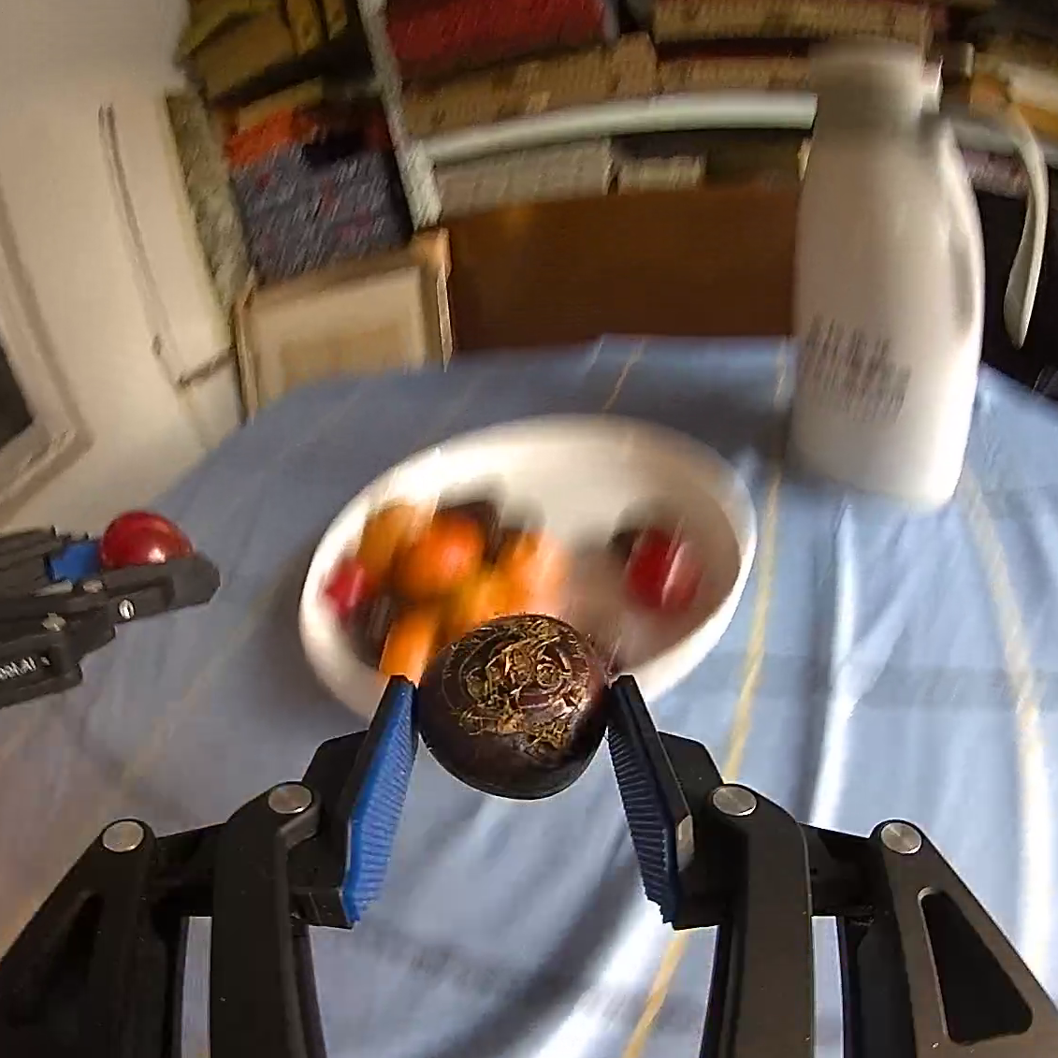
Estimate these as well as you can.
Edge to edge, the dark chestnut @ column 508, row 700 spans 38mm.
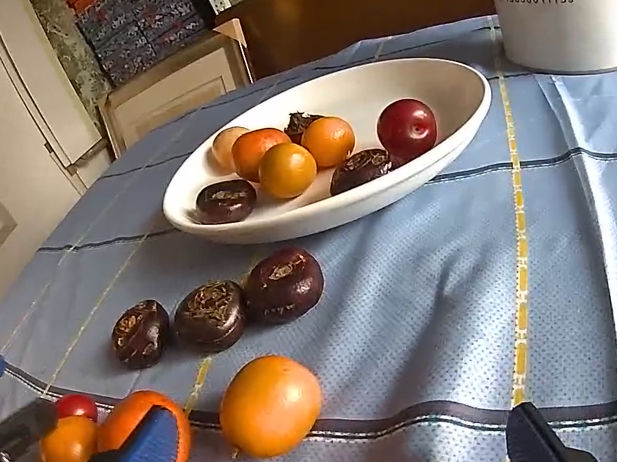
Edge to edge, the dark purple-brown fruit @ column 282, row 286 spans 41mm.
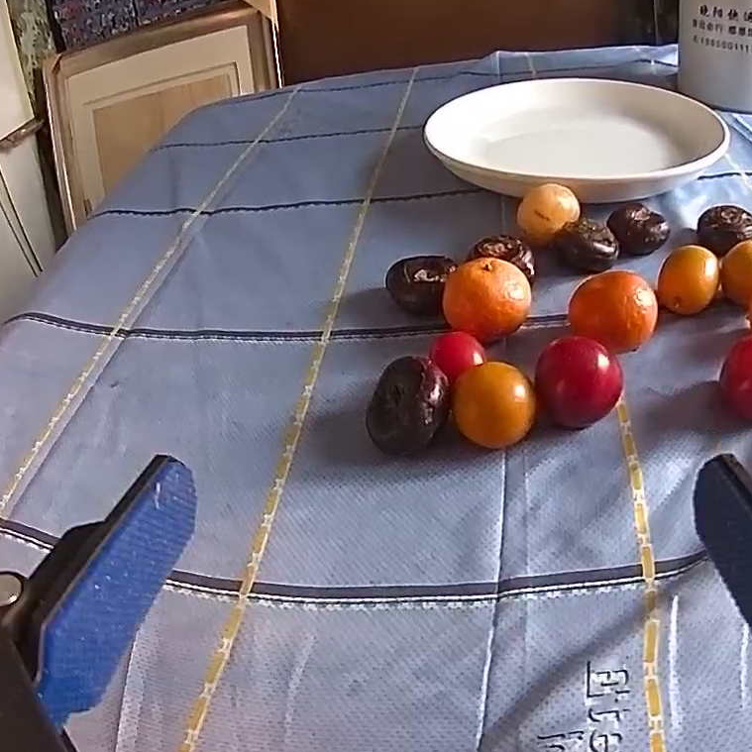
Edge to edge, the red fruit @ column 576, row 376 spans 39mm.
